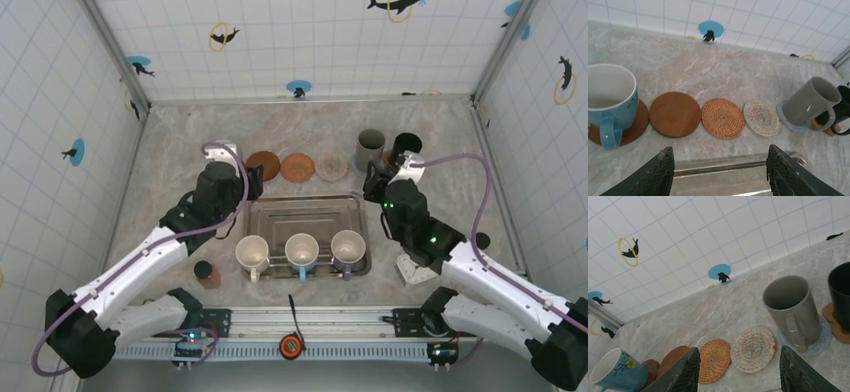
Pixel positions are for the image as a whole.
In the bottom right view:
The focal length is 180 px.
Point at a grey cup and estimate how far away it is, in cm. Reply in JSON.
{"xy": [791, 308], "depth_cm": 26.6}
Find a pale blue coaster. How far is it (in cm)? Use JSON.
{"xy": [820, 339], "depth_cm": 33.0}
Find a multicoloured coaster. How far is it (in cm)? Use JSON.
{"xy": [753, 349], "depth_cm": 38.2}
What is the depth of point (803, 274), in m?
0.478
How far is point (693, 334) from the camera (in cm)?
52.0
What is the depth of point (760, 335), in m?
0.400
